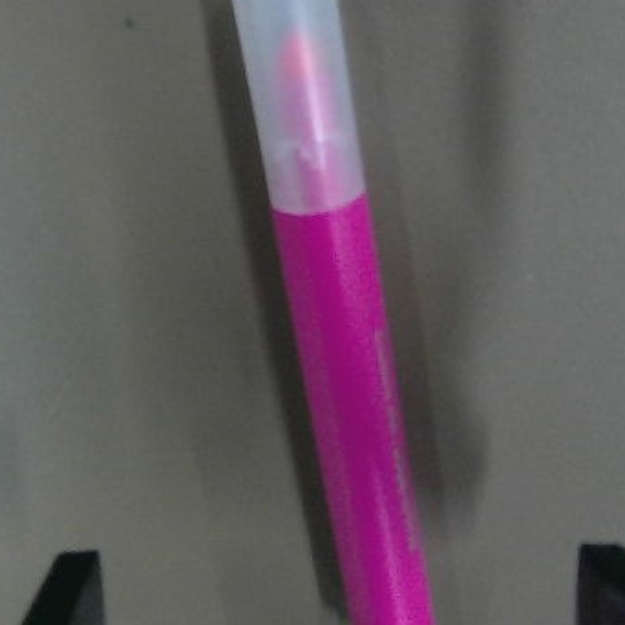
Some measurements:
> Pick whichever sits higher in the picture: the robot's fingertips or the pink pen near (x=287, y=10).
the pink pen near (x=287, y=10)
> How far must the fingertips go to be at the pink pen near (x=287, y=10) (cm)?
10.2 centimeters
